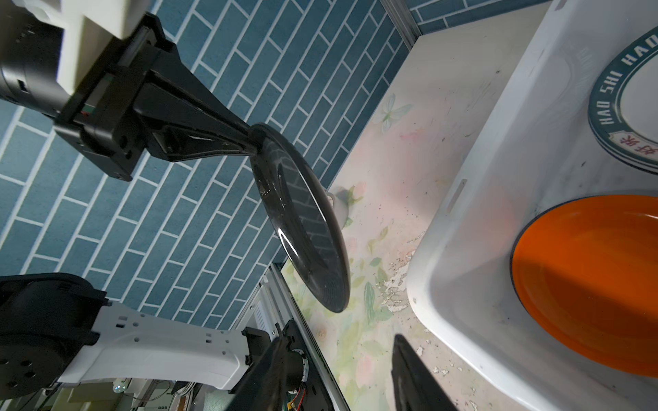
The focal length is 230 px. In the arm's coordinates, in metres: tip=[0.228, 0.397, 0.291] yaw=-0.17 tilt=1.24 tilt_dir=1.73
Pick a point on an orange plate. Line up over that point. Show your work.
Orange plate: pixel (586, 250)
Going straight down, the gripper lands at: (502, 378)
Error right in the image ≈ 0.119 m
Error up in the image ≈ 0.099 m
Image right, in the arm's axes = (cos(yaw), sin(yaw)) = (cos(-0.17), sin(-0.17)) = (0.986, -0.169)
Image up, in the arm's axes = (-sin(yaw), cos(yaw)) = (0.169, 0.986)
Move = error right × image right + error up × image up = 0.119 × (0.986, -0.169) + 0.099 × (0.169, 0.986) = (0.134, 0.078) m
Goal = tip + move = (0.228, 0.397) + (0.134, 0.078) = (0.362, 0.475) m
Distance to move = √(0.134² + 0.078²) = 0.155 m
Lined up to begin with (within 0.02 m)? 0.155 ≥ 0.02, so no
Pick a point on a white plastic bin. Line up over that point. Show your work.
White plastic bin: pixel (535, 163)
Going straight down, the gripper lands at: (502, 378)
Error right in the image ≈ 0.118 m
Error up in the image ≈ 0.177 m
Image right, in the arm's axes = (cos(yaw), sin(yaw)) = (cos(-0.17), sin(-0.17)) = (0.986, -0.169)
Image up, in the arm's axes = (-sin(yaw), cos(yaw)) = (0.169, 0.986)
Move = error right × image right + error up × image up = 0.118 × (0.986, -0.169) + 0.177 × (0.169, 0.986) = (0.146, 0.155) m
Goal = tip + move = (0.228, 0.397) + (0.146, 0.155) = (0.374, 0.552) m
Distance to move = √(0.146² + 0.155²) = 0.213 m
Lined up to begin with (within 0.02 m)? 0.213 ≥ 0.02, so no
